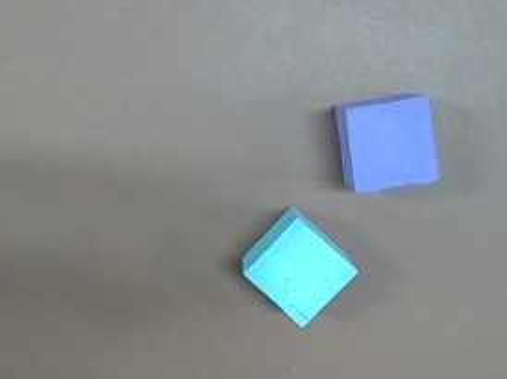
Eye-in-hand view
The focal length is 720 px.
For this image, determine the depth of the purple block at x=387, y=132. 19.7 inches.
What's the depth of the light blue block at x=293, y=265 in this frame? 20.6 inches.
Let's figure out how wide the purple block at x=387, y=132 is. 2.5 inches.
